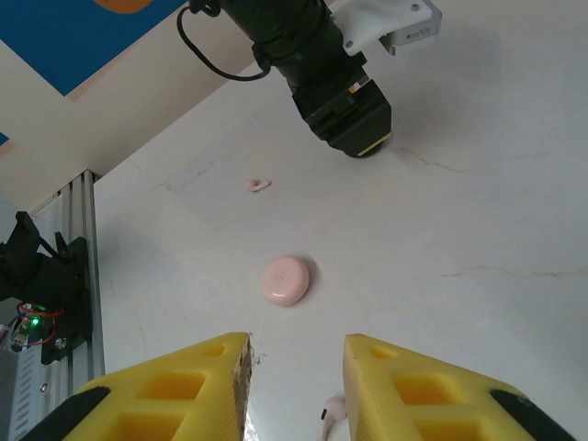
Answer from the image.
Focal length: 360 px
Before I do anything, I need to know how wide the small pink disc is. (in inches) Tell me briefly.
It's about 1.8 inches across.

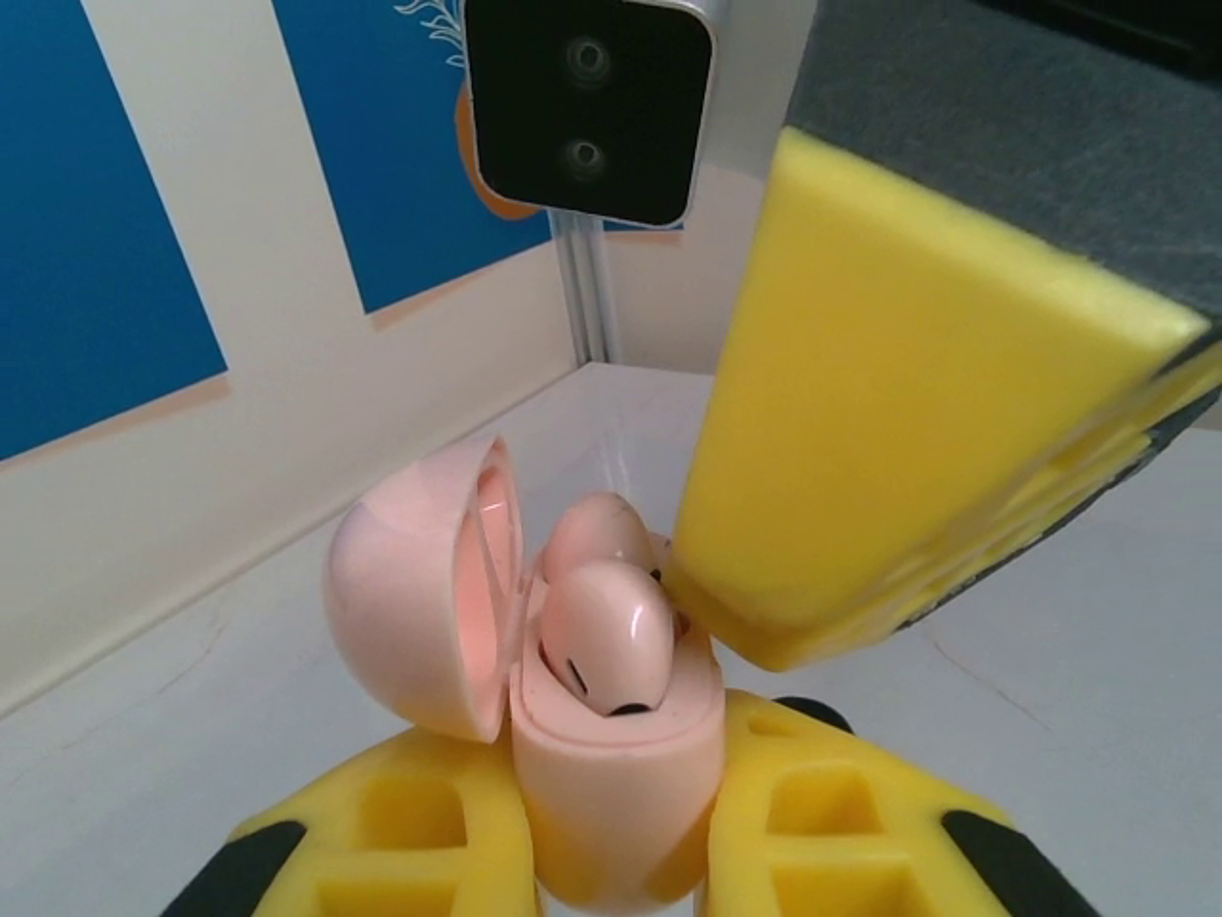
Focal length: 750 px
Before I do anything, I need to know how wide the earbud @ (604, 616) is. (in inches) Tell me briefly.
It's about 0.5 inches across.

